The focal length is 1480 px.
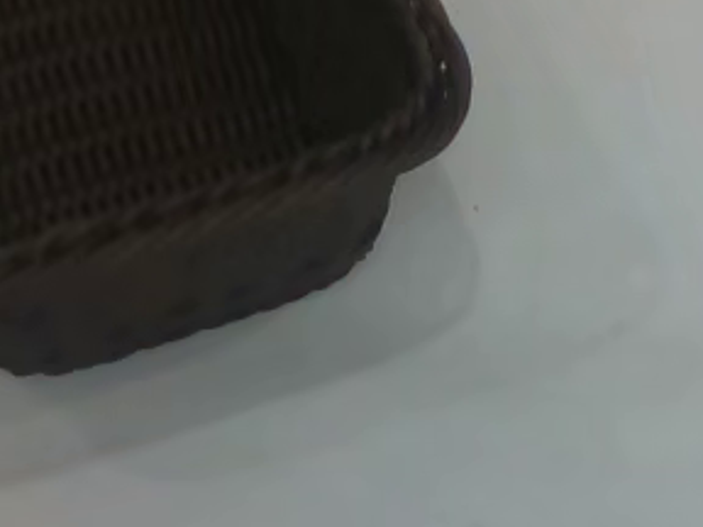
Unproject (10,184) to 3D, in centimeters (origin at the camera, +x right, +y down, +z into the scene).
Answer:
(-12.0, -2.7, 54.7)

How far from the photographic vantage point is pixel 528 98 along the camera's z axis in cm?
57.9

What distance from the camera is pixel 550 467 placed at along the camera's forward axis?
48.4cm

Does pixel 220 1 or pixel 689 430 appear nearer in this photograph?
pixel 689 430

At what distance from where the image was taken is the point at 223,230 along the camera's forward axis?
0.414 meters

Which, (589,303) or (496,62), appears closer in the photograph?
(589,303)

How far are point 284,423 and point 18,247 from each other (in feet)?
0.411

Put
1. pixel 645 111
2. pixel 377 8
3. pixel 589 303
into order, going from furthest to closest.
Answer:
pixel 645 111, pixel 589 303, pixel 377 8

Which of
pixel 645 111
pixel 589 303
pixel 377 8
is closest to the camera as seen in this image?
pixel 377 8

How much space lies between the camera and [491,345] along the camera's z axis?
0.513m

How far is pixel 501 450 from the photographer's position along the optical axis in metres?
0.488

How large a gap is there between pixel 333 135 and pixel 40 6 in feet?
0.455

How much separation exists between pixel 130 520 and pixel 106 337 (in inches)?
2.32

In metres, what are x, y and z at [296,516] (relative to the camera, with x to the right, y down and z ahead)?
(-0.018, 0.081, 0.475)

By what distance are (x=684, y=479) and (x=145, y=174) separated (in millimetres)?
222

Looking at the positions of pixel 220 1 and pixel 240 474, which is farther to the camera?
pixel 220 1

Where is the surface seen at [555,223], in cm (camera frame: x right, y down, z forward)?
(7.5, -1.5, 54.3)

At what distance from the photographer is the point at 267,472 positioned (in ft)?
1.590

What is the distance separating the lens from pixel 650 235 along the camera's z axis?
0.540m

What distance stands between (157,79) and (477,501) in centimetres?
20.9

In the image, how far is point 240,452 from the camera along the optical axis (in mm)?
489

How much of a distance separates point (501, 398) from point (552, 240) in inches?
2.79

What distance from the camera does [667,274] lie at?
52.9cm
